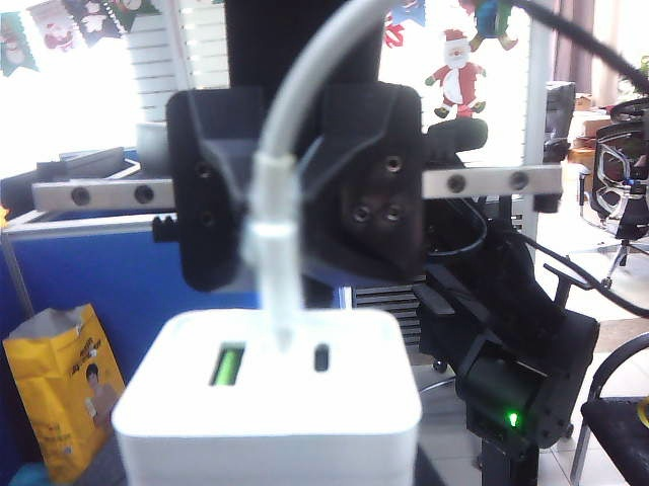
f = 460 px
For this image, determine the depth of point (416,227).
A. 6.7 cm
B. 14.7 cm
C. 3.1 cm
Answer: B.
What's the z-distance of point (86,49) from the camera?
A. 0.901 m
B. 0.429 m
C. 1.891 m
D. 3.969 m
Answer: C.
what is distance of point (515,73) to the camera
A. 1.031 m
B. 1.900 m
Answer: B.
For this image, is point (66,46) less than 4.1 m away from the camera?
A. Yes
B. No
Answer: A.
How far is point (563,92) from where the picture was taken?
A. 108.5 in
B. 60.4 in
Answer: A.
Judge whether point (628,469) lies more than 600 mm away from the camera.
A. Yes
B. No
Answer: A.
